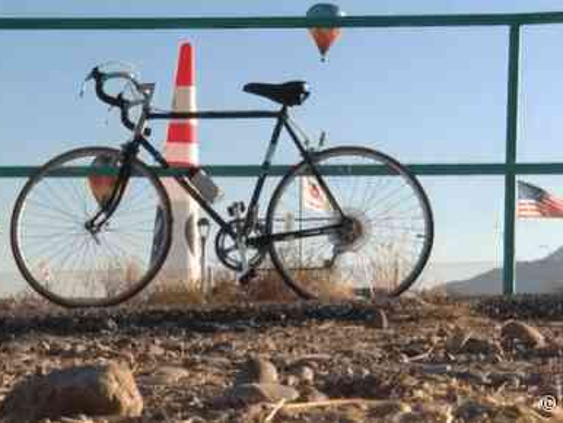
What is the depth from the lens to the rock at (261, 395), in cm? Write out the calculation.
Edges: (224, 394), (299, 394)
Real span across the line of sight ≈ 15.6 cm
Span in pixels = 299 - 224 = 75 px
Focal length ≈ 1230 px
Distance from the camera = focal length · real span / span in pixels = 1230 · 15.6 / 75 = 255.8 cm
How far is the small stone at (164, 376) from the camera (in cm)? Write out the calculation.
Edges: (140, 378), (189, 372)
Real span across the line of sight ≈ 13.0 cm
Span in pixels = √((189 - 140)² + (378 - 372)²) = 49 px
Distance from the camera = focal length · real span / span in pixels = 1230 · 13.0 / 49 = 326.3 cm
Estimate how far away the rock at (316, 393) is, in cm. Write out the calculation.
Edges: (299, 399), (329, 399)
Real span across the line of sight ≈ 6.5 cm
Span in pixels = 329 - 299 = 30 px
Distance from the camera = focal length · real span / span in pixels = 1230 · 6.5 / 30 = 266.5 cm
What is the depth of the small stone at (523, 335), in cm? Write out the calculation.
Edges: (501, 327), (546, 342)
Real span across the line of sight ≈ 15.6 cm
Span in pixels = √((546 - 501)² + (342 - 327)²) = 47 px
Distance from the camera = focal length · real span / span in pixels = 1230 · 15.6 / 47 = 408.3 cm
